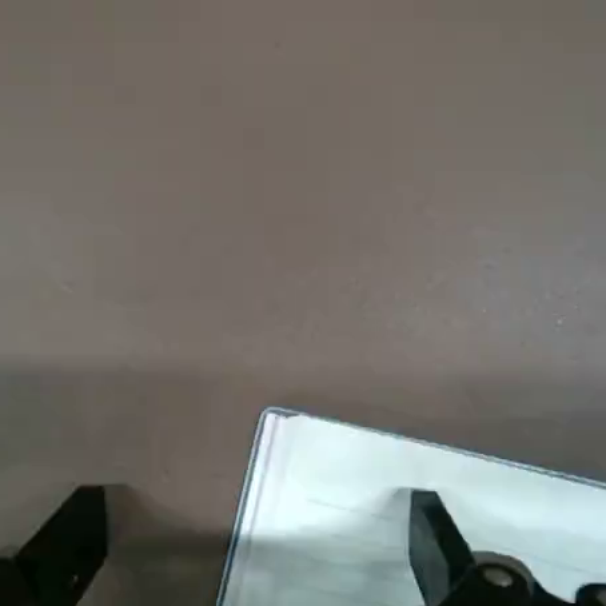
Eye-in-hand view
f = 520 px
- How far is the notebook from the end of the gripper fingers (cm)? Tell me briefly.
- That's about 2.6 centimeters.
